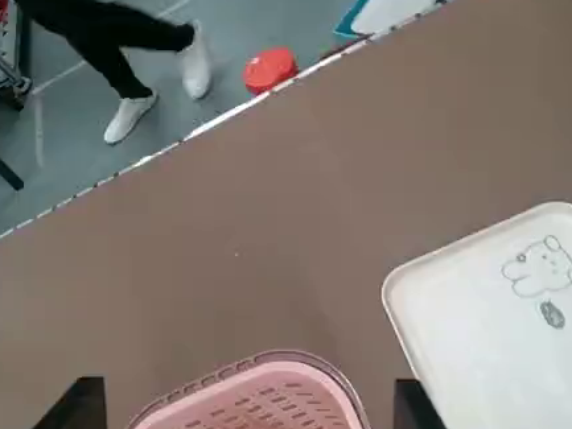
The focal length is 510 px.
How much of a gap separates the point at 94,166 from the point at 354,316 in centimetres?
163.0

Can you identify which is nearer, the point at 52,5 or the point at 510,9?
the point at 510,9

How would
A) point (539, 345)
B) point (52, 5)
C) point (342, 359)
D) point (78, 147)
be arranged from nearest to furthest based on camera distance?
point (539, 345), point (342, 359), point (52, 5), point (78, 147)

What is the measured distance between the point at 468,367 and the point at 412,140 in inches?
11.10

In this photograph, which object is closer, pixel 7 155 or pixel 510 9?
pixel 510 9

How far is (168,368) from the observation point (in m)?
0.591

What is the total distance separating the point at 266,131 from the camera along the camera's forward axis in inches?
28.69

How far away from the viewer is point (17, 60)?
7.720 feet

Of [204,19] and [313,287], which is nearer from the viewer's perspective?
[313,287]

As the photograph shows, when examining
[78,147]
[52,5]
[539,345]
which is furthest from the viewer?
[78,147]

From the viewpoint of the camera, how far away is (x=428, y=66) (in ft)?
2.251

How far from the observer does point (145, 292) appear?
0.660m

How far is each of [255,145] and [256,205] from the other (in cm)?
10.0

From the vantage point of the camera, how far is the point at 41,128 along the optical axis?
86.06 inches

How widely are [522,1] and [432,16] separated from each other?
116 millimetres

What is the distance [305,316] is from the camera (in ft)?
1.859

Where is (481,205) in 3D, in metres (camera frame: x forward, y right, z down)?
(0.562, 0.213, -0.010)

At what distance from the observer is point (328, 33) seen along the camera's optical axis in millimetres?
1858

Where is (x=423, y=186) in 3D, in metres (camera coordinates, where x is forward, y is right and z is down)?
(0.598, 0.159, -0.032)

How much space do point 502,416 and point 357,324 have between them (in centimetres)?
16.1

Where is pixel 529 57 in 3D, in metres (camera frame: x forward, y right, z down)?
(0.638, 0.301, -0.195)

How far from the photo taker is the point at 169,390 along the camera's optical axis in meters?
0.577

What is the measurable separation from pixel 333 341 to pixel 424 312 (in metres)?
0.099
